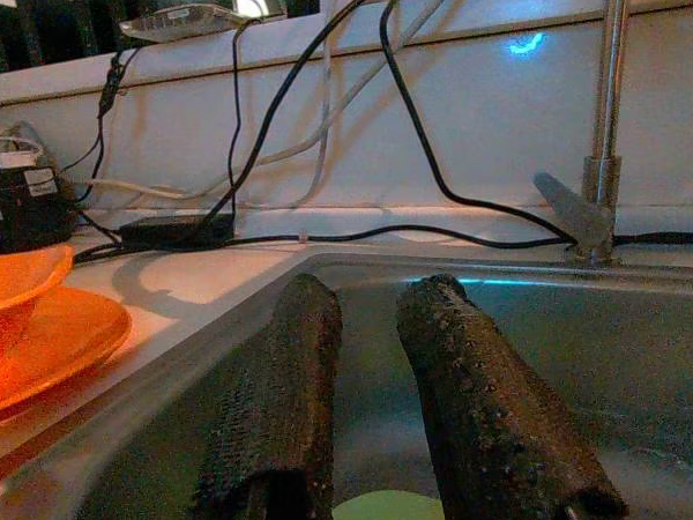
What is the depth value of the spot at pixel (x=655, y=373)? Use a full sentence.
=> From where the picture was taken, the spot at pixel (x=655, y=373) is about 36.0 centimetres away.
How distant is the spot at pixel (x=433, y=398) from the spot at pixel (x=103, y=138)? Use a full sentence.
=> The Euclidean distance from the spot at pixel (x=103, y=138) to the spot at pixel (x=433, y=398) measures 67.7 centimetres.
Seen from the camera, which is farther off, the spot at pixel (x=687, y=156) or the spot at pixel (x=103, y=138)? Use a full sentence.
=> Of the two, the spot at pixel (x=687, y=156) and the spot at pixel (x=103, y=138), the farther is the spot at pixel (x=103, y=138).
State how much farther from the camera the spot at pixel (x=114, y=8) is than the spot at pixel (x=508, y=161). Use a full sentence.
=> The spot at pixel (x=114, y=8) is more remote from the camera than the spot at pixel (x=508, y=161) by 18.5 centimetres.
